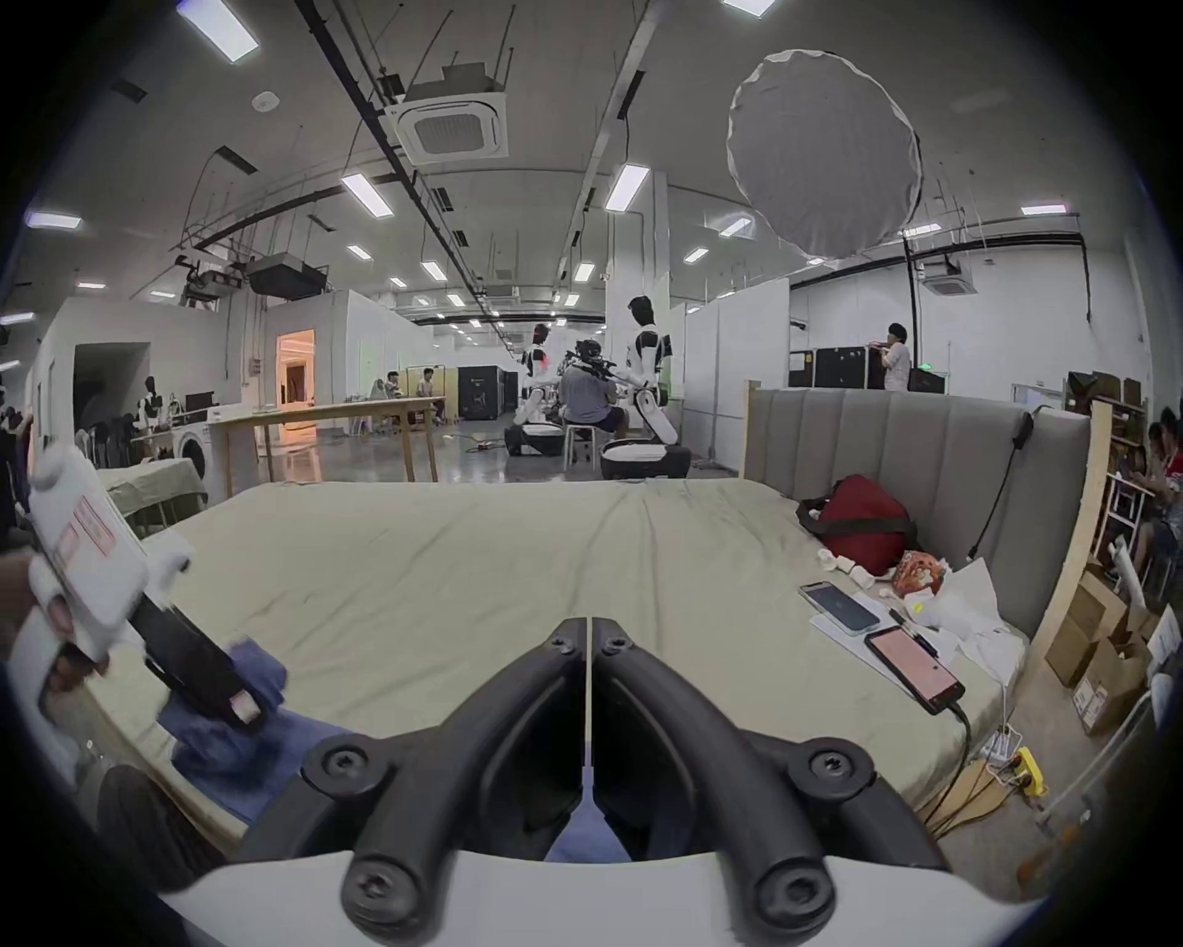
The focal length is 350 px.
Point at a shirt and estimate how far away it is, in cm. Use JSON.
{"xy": [585, 393], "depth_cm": 305.7}
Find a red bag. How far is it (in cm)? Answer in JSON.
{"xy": [864, 524], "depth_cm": 53.2}
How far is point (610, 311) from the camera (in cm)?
569.4
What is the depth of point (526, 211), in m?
5.778
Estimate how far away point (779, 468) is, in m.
1.007
